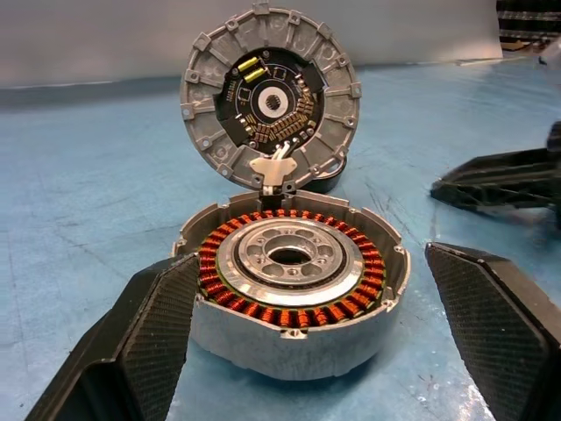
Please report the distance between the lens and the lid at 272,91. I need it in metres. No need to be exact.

0.17 metres.

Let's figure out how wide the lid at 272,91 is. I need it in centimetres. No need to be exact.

9 centimetres.

